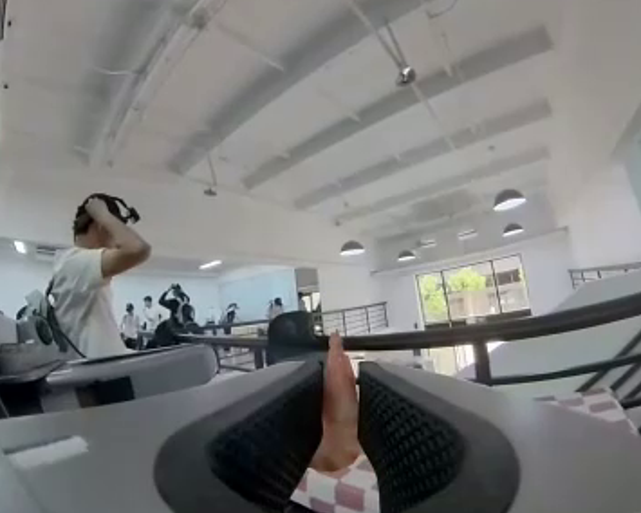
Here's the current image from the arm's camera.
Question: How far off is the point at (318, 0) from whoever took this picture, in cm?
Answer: 178.3 cm

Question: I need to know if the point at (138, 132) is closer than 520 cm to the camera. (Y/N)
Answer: Y

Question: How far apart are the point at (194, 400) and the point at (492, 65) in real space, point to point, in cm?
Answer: 388.7 cm

